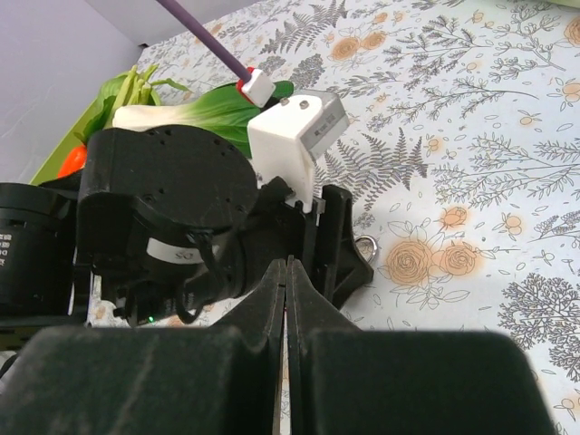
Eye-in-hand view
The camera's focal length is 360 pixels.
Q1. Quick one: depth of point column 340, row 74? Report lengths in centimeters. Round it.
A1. 46 centimeters

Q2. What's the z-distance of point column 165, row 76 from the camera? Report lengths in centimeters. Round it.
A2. 75 centimeters

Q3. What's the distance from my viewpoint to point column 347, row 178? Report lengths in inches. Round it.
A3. 15 inches

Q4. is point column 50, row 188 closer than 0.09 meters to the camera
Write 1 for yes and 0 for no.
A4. 0

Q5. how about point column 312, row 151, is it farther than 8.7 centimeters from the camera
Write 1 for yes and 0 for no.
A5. 1

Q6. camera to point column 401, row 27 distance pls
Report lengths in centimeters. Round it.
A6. 44 centimeters

